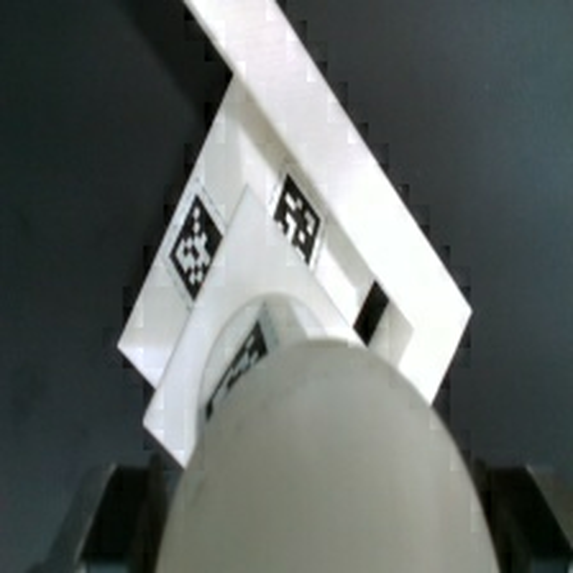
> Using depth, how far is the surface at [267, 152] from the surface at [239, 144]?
Roughly 1.2 cm.
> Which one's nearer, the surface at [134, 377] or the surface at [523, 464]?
The surface at [134, 377].
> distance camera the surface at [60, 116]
Roughly 17.4 cm.
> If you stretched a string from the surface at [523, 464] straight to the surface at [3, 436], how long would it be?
Roughly 27.4 cm.
